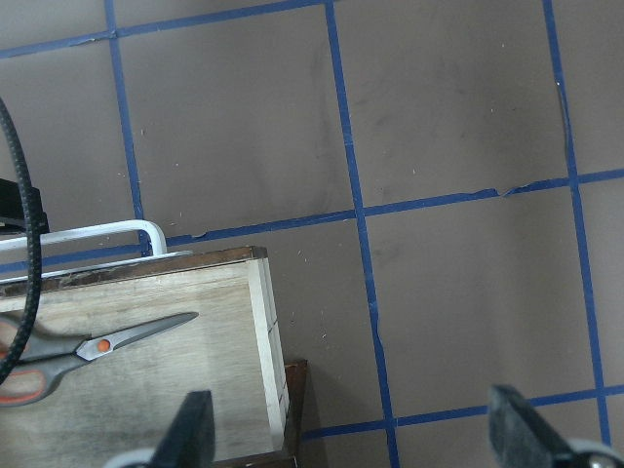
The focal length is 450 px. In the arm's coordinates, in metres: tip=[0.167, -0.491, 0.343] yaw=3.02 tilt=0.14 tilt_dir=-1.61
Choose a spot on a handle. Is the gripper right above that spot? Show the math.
Handle: pixel (33, 380)
Going straight down, the gripper lands at: (332, 298)
Gap right in the picture ≈ -0.258 m
Gap up in the picture ≈ -0.052 m
Picture right, in the arm's axes = (cos(yaw), sin(yaw)) = (cos(3.02), sin(3.02)) = (-0.993, 0.121)
Picture up, in the arm's axes = (-sin(yaw), cos(yaw)) = (-0.121, -0.993)
Move = gap right × picture right + gap up × picture up = -0.258 × (-0.993, 0.121) + (-0.052) × (-0.121, -0.993) = (0.262, 0.020) m
Goal = tip + move = (0.167, -0.491) + (0.262, 0.020) = (0.429, -0.471) m
Distance to move = √(0.262² + 0.020²) = 0.263 m
Lined up (within 0.02 m)? 0.263 ≥ 0.02, so no
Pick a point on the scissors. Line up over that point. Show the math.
Scissors: pixel (51, 356)
Going straight down, the gripper lands at: (332, 298)
Gap right in the picture ≈ -0.238 m
Gap up in the picture ≈ -0.029 m
Picture right, in the arm's axes = (cos(yaw), sin(yaw)) = (cos(3.02), sin(3.02)) = (-0.993, 0.121)
Picture up, in the arm's axes = (-sin(yaw), cos(yaw)) = (-0.121, -0.993)
Move = gap right × picture right + gap up × picture up = -0.238 × (-0.993, 0.121) + (-0.029) × (-0.121, -0.993) = (0.240, 0.000) m
Goal = tip + move = (0.167, -0.491) + (0.240, 0.000) = (0.407, -0.491) m
Distance to move = √(0.240² + 0.000²) = 0.240 m
Lined up already (within 0.02 m)? 0.240 ≥ 0.02, so no
